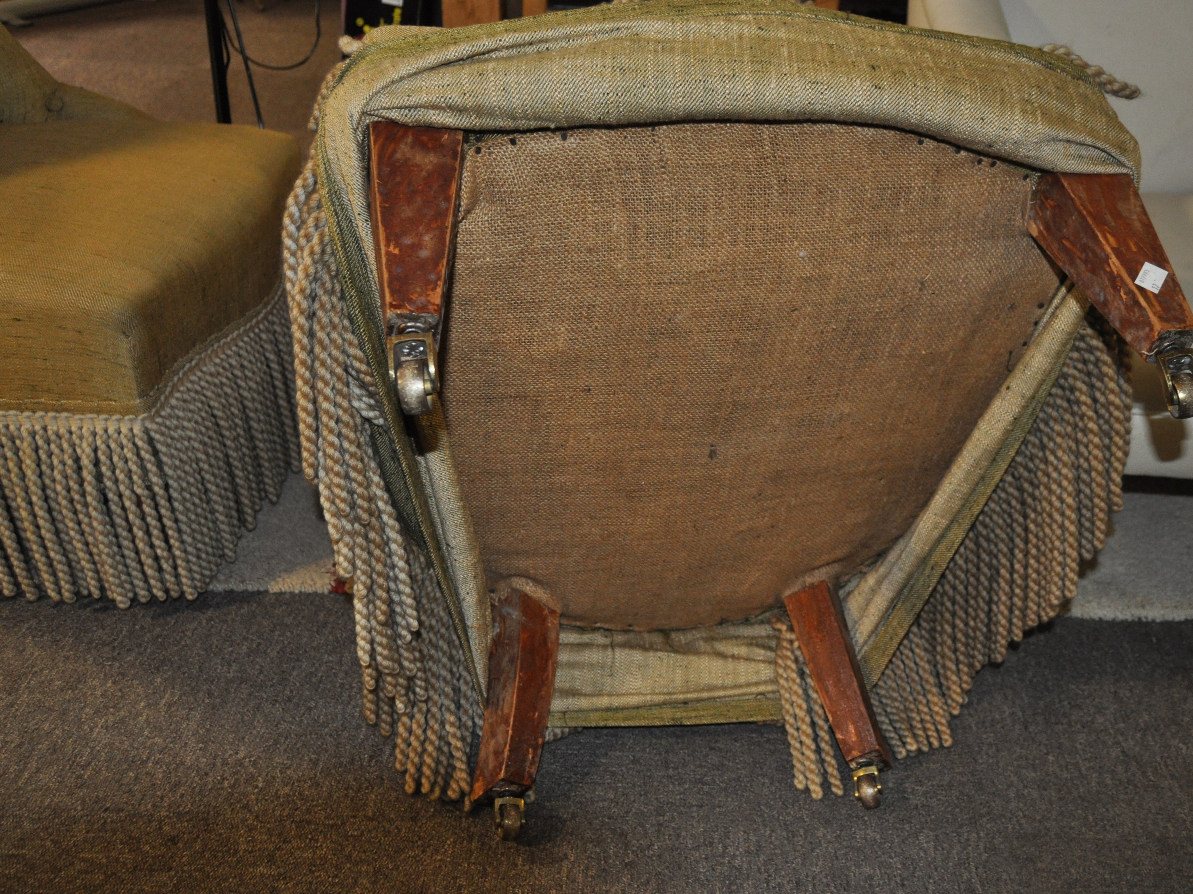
Give me the width of the upturned upholstered chair at x=711, y=371, please. Roughly is fine. Don't use digits.
Sixty centimetres.

For a two-finger grasp, how wide is the wooden stool leg at x=516, y=704? Roughly is fine. Don't use digits.
Five centimetres.

How long is the wooden stool leg at x=516, y=704 in reality? Roughly is fine. Don't use digits.
Twenty centimetres.

Which has more distance from the camera: the wooden stool leg at x=516, y=704 or the upturned upholstered chair at x=711, y=371?
The wooden stool leg.

distance the wooden stool leg at x=516, y=704 and the tasselled fringe at x=371, y=528
Roughly is fine. Don't use digits.
Twenty-one centimetres.

